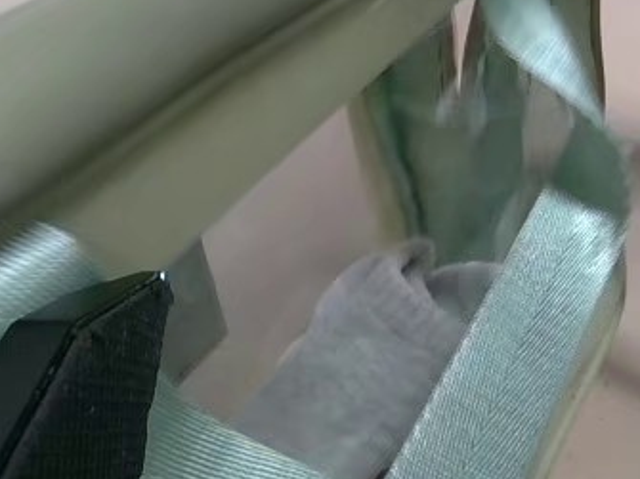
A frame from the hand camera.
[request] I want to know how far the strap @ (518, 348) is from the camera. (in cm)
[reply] approx. 15.5 centimetres
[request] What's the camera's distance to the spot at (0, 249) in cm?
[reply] approx. 9.0 centimetres
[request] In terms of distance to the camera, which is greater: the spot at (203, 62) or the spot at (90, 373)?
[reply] the spot at (203, 62)
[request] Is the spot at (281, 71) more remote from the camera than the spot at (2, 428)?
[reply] yes
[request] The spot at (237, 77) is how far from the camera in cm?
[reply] approx. 11.4 centimetres
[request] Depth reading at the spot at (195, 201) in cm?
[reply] approx. 11.4 centimetres
